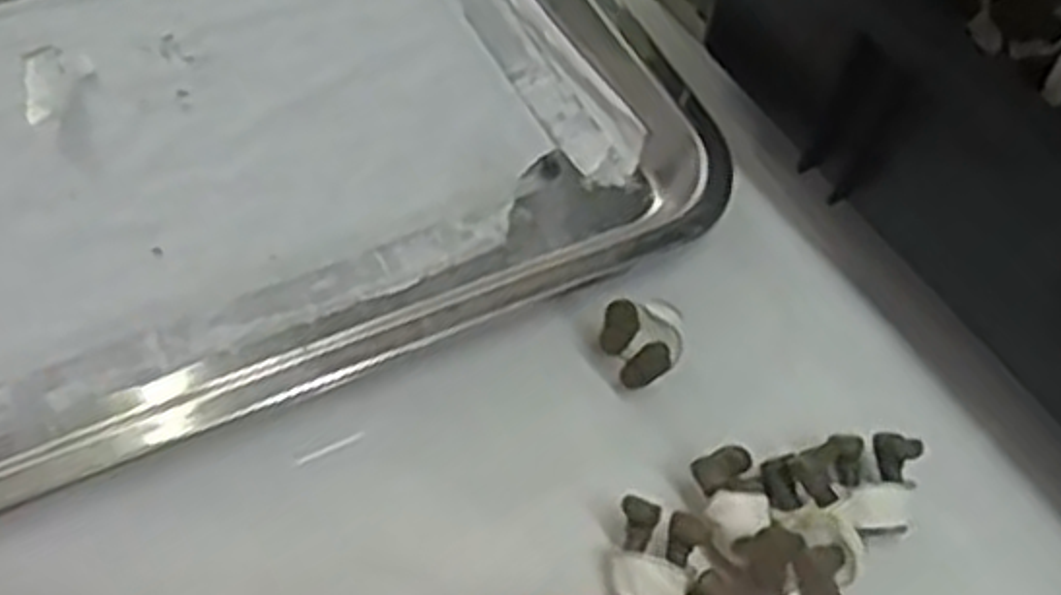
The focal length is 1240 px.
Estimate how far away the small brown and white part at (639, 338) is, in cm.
38.6
